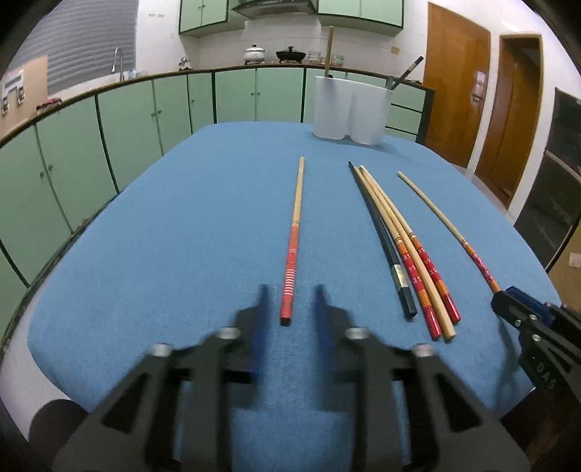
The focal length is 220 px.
- the depth at the blue table at (181, 236)? Give it in centimeters.
- 17.2cm.
- How far are the white two-part holder at (350, 108) and the blue table at (181, 236) from each other? Give it in centimeters.
- 37.2cm.
- Checking: how far is point (308, 310) from point (319, 220)? Give it in centimeters.
- 9.1cm.
- Depth of the white two-part holder at (350, 108) from the viewer? Give it in centimeters.
- 36.3cm.
- Let me know the depth of point (111, 311). Give it in centimeters.
- 10.9cm.
- What's the camera depth reading for point (286, 372)? Give it in centimeters.
- 9.8cm.
